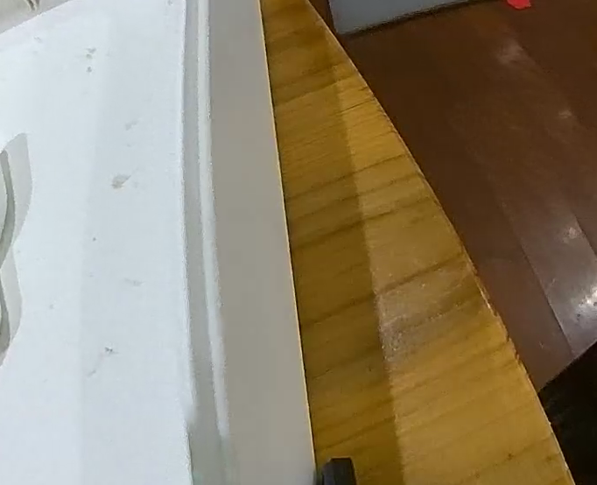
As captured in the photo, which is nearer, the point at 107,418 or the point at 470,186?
the point at 107,418

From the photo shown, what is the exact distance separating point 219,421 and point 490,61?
1.098m

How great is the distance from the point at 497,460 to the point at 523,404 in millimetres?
15

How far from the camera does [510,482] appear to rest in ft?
0.373

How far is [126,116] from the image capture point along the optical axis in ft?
0.615

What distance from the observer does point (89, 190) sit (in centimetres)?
17.7

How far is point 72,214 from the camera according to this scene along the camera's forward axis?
174 mm

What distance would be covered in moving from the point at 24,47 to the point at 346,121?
0.171m

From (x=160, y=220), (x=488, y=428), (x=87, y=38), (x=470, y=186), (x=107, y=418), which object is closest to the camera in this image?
(x=488, y=428)

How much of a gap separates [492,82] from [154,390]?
1.002 m

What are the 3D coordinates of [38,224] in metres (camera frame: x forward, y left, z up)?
(0.176, 0.091, 0.009)

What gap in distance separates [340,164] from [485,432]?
0.278 feet

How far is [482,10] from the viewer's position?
1.070 meters

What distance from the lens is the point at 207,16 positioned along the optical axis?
74mm

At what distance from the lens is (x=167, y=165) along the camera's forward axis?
6.80 inches

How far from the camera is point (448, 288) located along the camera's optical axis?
137 millimetres

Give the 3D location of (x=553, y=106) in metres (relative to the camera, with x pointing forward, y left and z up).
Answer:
(0.937, -0.482, 0.278)

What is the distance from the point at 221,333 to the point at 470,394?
87 millimetres

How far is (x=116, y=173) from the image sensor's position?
17.7cm

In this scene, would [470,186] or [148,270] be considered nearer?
[148,270]

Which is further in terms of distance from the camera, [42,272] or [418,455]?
[42,272]

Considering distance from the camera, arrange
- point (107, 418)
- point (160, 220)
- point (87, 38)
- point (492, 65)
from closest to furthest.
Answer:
point (107, 418)
point (160, 220)
point (87, 38)
point (492, 65)

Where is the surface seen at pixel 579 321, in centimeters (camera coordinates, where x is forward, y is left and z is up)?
(76.0, -43.9, -11.0)
